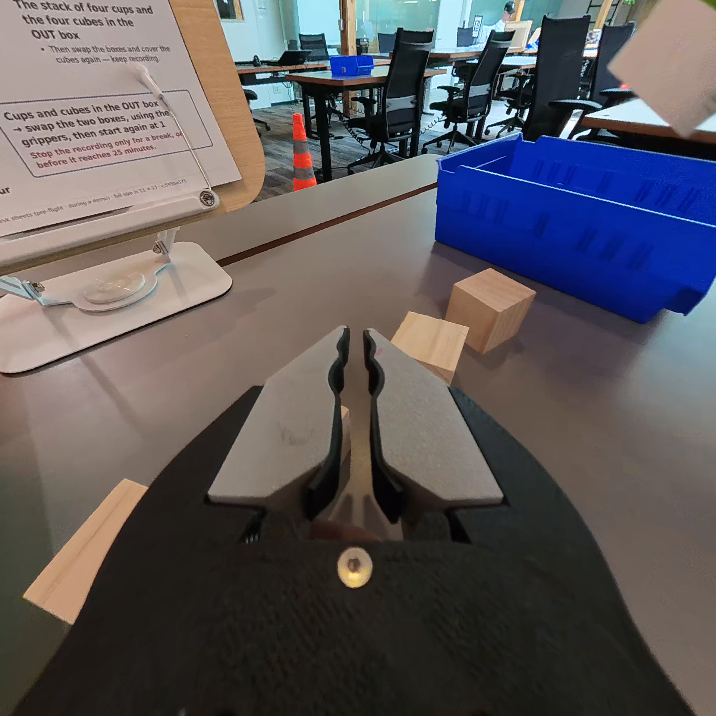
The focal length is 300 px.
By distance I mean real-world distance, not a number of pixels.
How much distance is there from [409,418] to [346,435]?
12.3 cm

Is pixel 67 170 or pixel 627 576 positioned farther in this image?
pixel 67 170

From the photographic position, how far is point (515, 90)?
3767mm

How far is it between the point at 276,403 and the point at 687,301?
1.218 feet

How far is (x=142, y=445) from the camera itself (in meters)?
0.22

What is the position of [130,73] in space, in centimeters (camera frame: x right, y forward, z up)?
(-16.8, 22.2, 21.0)

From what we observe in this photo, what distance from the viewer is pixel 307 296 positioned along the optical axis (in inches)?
13.78

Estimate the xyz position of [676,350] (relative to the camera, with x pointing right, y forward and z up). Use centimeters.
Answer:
(29.9, 28.2, 0.7)

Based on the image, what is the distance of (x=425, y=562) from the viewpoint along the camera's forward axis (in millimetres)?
50

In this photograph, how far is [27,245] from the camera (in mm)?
199

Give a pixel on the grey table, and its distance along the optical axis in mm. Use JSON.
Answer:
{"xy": [310, 271], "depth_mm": 386}

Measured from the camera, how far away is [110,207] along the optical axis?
0.751 ft

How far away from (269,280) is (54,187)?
0.636 feet

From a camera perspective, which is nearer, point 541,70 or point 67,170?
point 67,170

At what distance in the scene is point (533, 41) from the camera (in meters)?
4.53

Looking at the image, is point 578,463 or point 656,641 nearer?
point 656,641

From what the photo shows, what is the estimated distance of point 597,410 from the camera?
0.24 m

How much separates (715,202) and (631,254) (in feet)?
0.66
